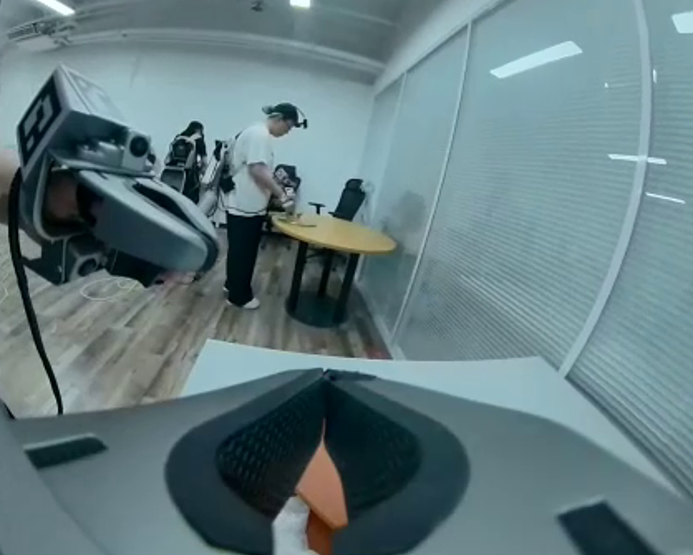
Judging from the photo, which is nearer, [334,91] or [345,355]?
[345,355]

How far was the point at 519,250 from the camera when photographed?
91.1cm

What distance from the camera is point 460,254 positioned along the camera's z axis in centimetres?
127.6

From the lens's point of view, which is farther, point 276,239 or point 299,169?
point 276,239

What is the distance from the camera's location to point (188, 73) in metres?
2.452

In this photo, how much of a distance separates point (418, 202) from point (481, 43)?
3.679 ft

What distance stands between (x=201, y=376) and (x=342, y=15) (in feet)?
12.836

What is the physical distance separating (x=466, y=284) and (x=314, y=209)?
2803 mm

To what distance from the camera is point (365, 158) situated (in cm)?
315.6

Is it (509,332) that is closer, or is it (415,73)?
(509,332)

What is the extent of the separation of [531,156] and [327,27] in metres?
3.476

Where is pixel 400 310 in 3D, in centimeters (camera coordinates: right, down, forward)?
(39.4, 24.6, 183.8)

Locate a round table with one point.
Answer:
(330, 236)

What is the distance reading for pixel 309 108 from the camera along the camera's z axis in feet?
9.874

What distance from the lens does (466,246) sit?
1228 millimetres

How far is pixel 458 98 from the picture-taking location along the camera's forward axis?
1.256 metres

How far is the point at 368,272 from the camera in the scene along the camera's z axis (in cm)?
260.2

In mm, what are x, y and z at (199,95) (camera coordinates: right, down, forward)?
(-2072, -2560, 2625)
